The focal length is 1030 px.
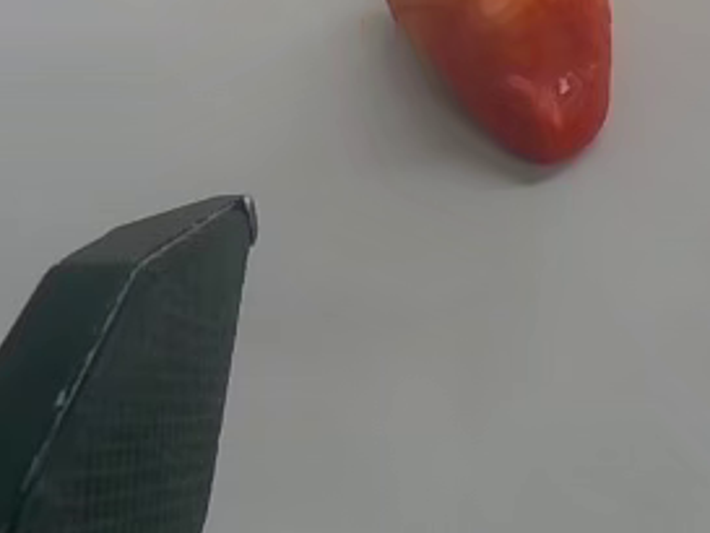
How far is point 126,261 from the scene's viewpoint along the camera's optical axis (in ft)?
0.26

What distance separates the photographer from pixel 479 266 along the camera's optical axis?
0.782 ft

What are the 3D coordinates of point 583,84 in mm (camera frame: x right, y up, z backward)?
(54, 43, -235)

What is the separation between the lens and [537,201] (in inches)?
9.60

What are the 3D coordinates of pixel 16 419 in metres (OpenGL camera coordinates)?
(-0.020, -0.009, -0.066)

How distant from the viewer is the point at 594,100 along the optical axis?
0.778 feet

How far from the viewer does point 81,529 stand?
6.7 centimetres

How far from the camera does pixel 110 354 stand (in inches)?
2.80

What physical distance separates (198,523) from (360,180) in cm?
17.1

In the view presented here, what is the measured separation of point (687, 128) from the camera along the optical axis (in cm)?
24.7

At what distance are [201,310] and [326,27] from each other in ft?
0.65

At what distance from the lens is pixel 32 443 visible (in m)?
0.06

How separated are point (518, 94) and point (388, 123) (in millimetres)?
37

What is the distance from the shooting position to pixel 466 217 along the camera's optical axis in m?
0.24

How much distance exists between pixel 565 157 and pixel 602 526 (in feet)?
0.28

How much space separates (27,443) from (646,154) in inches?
8.11

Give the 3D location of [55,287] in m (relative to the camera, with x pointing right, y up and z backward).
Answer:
(-0.021, -0.001, -0.077)
